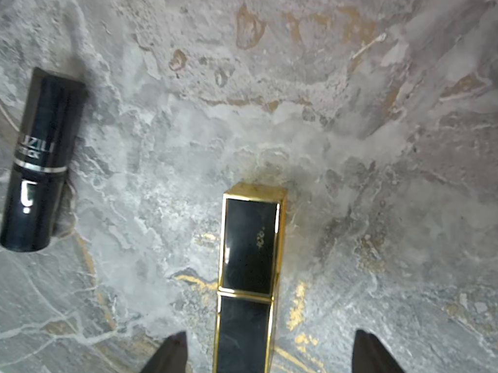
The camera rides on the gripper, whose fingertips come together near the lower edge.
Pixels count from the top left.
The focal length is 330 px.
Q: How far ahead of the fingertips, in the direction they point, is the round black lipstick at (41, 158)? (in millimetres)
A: Around 64 mm to go.
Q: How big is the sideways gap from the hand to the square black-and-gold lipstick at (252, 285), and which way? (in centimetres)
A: Close to 1.4 cm left.
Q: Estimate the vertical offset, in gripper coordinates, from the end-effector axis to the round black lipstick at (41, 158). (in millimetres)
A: It's 29 mm up in the gripper's frame.
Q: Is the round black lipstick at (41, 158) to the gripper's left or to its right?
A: Left!
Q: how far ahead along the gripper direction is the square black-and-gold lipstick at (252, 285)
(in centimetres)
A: That'd be 3.2 cm.
